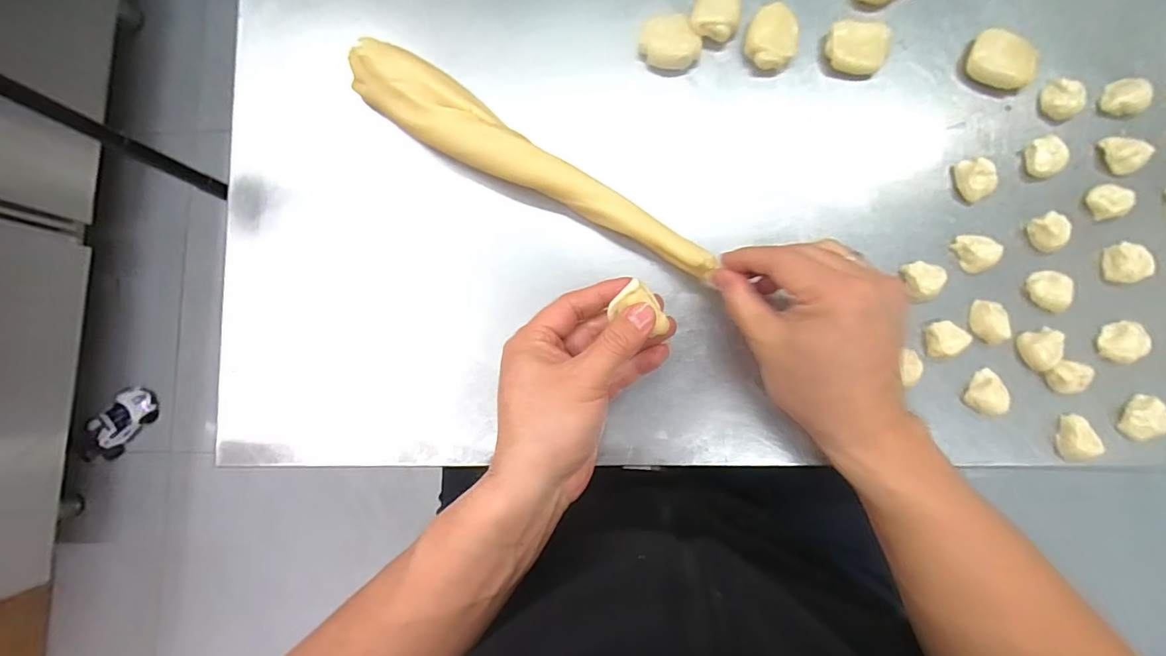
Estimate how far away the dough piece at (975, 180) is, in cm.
36.4
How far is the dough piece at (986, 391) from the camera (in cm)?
35.1
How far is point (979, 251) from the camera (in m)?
0.355
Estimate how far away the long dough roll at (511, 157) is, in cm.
36.4
